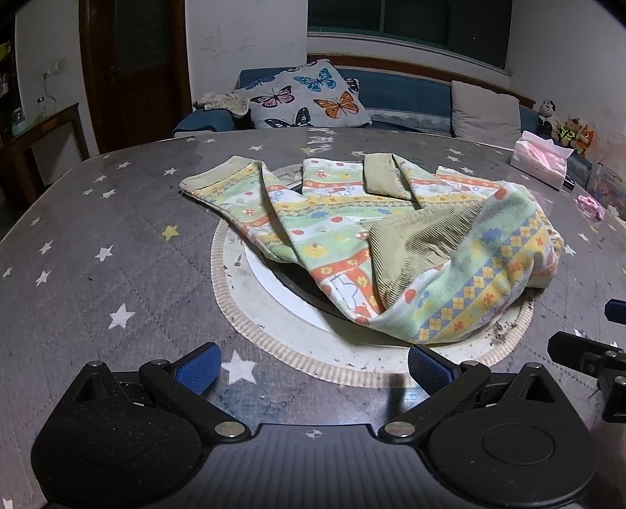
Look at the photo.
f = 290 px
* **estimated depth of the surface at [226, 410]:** 142 mm
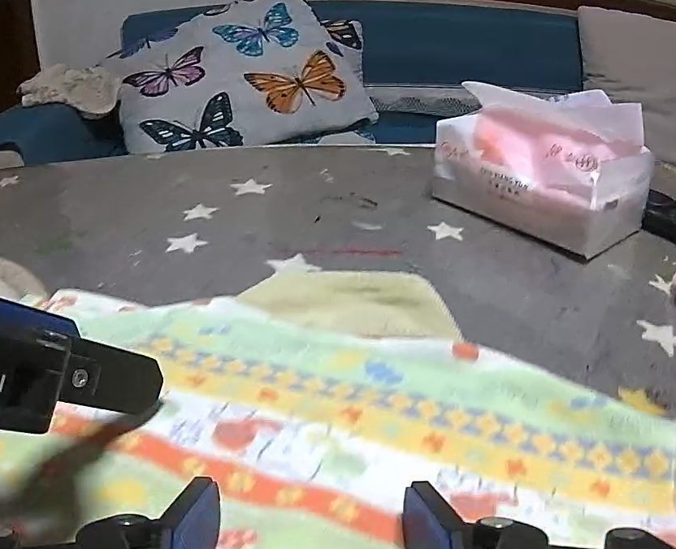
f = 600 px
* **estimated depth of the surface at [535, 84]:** 1669 mm
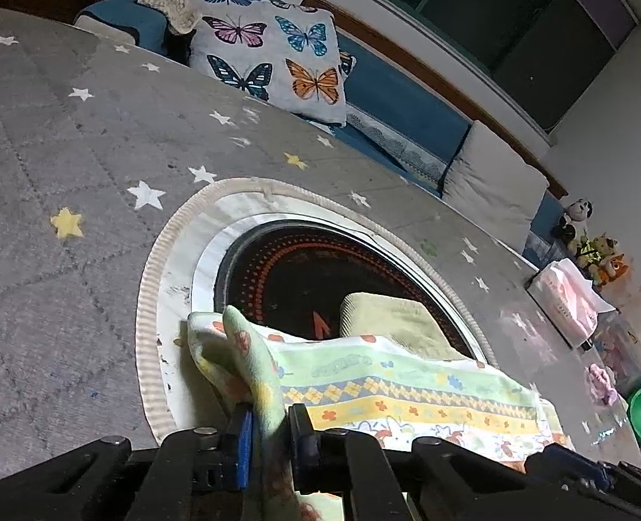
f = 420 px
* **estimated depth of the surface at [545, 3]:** 2151 mm
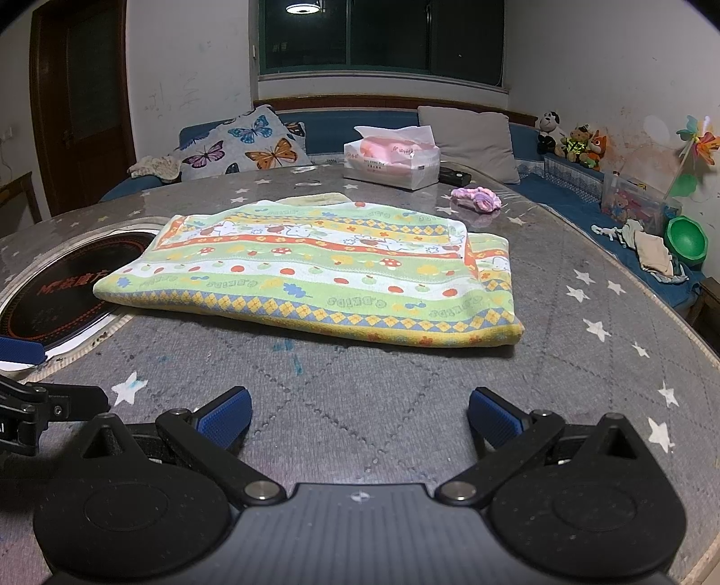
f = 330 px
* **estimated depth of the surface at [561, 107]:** 1676 mm
